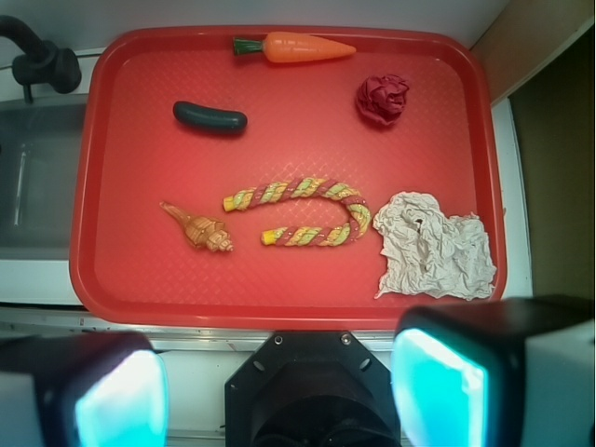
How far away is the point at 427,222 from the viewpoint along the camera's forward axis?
26.0cm

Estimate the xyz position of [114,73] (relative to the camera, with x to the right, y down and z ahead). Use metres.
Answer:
(-0.165, -0.151, 0.287)

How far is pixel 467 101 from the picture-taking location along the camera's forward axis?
0.286m

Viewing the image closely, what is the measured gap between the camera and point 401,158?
280 millimetres

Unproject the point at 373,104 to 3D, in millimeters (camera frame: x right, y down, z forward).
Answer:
(82, -112, 275)

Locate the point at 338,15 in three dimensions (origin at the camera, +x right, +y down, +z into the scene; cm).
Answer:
(5.3, -20.3, 28.2)

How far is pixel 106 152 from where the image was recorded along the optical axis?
0.280m

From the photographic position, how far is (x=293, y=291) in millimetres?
266

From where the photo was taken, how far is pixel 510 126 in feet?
0.931

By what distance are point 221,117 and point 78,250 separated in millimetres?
169

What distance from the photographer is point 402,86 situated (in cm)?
26.9

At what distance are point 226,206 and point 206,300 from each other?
8.4cm

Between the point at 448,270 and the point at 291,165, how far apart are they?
162 mm

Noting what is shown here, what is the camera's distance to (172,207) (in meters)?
0.273

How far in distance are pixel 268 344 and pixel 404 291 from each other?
0.121 metres

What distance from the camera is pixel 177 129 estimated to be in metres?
0.284

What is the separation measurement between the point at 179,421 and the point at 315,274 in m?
0.170

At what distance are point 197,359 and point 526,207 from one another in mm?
332
